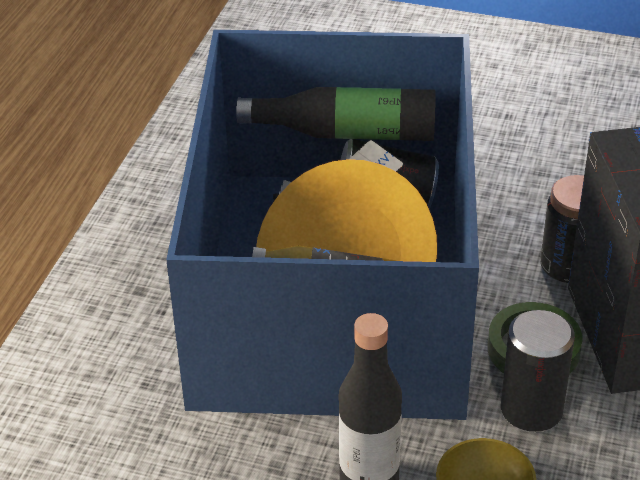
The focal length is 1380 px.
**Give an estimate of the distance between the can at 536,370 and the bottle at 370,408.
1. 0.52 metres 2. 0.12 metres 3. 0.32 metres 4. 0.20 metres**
4

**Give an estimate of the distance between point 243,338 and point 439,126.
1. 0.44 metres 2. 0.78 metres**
1

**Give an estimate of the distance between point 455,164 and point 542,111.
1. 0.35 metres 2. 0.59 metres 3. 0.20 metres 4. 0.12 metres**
3

